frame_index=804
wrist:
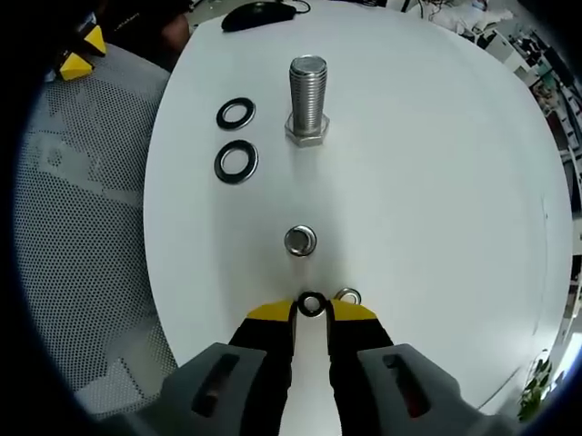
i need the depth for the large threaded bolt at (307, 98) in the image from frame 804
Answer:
Depth: 0.088 m.
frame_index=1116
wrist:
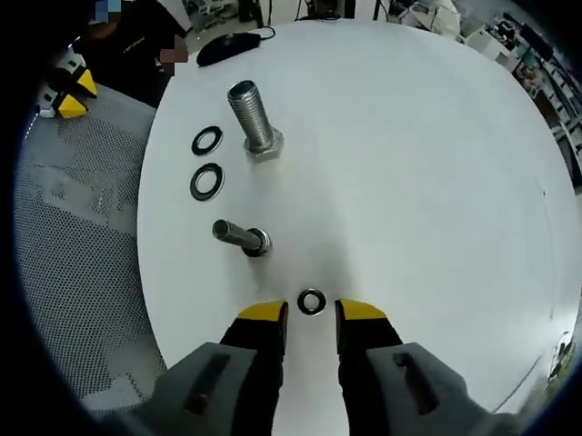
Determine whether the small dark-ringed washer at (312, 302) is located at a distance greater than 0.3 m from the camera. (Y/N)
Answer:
N.
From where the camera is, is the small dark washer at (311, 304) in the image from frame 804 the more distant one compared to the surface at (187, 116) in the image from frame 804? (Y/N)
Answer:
N.
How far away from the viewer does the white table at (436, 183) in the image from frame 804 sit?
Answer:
That's 0.130 m.
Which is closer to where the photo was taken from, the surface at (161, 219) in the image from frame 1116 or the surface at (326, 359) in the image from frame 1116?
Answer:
It looks like the surface at (326, 359) in the image from frame 1116 is nearer.
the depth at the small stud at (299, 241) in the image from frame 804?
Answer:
Around 0.123 m.
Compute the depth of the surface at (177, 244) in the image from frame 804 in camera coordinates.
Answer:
I'd say 0.128 m.
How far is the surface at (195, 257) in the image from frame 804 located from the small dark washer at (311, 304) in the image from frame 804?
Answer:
Approximately 0.092 m.
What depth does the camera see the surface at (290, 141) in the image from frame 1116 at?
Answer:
The depth is 0.153 m.
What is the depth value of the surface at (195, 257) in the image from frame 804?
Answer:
Approximately 0.126 m.
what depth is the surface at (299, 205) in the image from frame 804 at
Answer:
0.129 m.
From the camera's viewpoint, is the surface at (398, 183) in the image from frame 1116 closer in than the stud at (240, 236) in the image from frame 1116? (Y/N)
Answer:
N.
